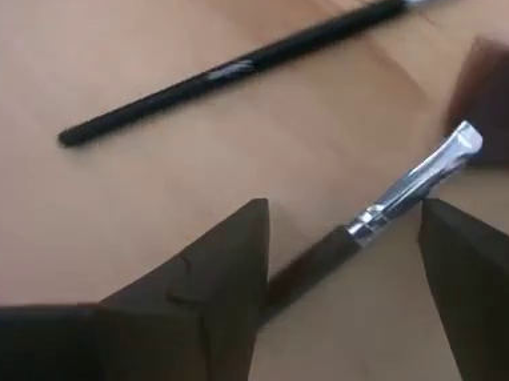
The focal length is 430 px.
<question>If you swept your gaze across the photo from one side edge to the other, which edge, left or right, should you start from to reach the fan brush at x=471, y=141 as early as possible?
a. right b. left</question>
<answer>a</answer>
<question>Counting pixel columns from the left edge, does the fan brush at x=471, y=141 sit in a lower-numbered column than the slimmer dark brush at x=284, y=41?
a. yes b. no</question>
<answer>b</answer>
